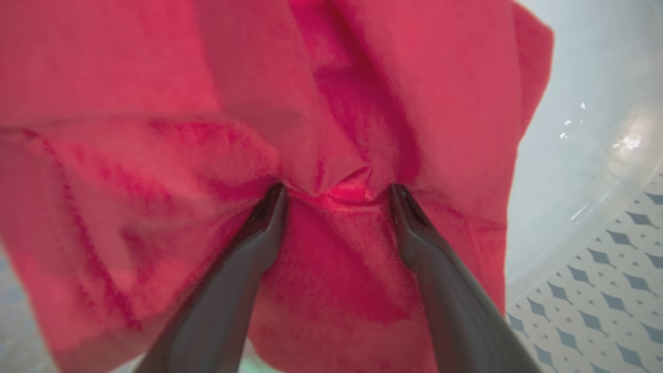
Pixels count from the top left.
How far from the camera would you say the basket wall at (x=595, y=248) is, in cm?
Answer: 12.1
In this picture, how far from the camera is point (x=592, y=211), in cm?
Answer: 12.4
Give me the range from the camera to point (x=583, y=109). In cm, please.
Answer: 10.9
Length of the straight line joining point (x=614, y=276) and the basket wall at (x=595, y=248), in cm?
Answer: 1.4
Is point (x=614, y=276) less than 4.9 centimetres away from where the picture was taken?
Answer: no
